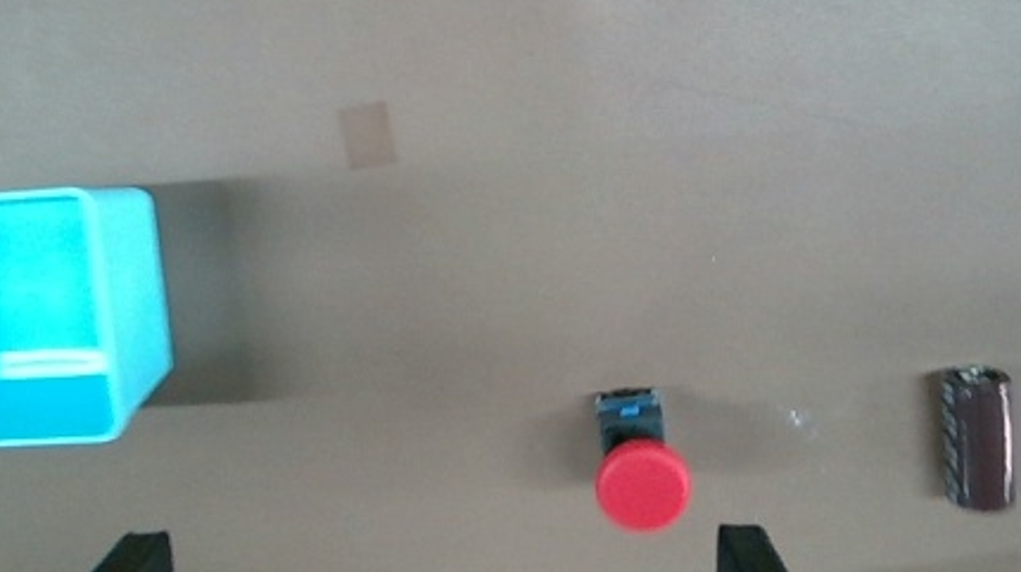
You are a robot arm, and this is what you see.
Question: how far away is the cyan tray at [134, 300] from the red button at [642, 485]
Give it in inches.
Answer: Estimated: 9.3 in.

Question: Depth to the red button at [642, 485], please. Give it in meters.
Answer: Roughly 0.376 m from the viewpoint.

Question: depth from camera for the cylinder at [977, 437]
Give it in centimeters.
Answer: Around 42.7 cm.

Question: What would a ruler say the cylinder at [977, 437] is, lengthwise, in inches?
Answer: It measures roughly 2.6 in.

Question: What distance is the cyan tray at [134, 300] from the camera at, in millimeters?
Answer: Somewhere near 412 mm.

